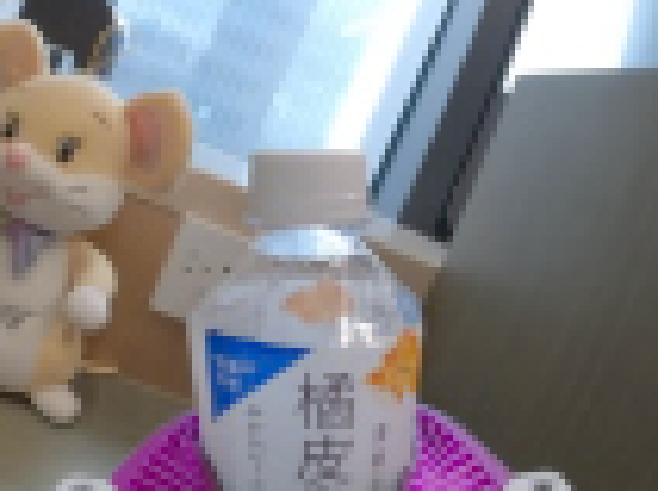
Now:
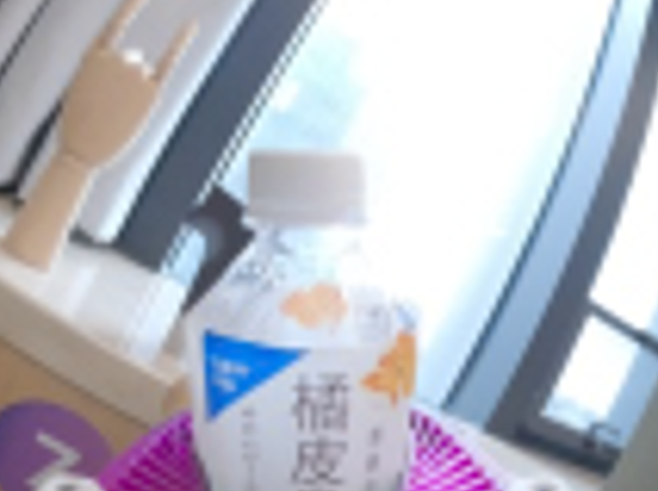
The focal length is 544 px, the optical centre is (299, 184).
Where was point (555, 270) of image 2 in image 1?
[458, 60]
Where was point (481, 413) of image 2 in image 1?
[396, 203]
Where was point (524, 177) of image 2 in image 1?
out of view
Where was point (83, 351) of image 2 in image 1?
out of view
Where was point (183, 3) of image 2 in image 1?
out of view
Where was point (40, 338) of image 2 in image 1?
out of view
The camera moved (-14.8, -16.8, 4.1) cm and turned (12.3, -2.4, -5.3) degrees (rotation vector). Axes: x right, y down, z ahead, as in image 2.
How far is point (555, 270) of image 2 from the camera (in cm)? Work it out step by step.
Same point in image 1: (458, 60)
Lens distortion: too large to triangulate
Depth ~ 102.6 cm
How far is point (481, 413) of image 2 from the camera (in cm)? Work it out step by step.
Same point in image 1: (396, 203)
Lens distortion: too large to triangulate
Depth ~ 98.9 cm
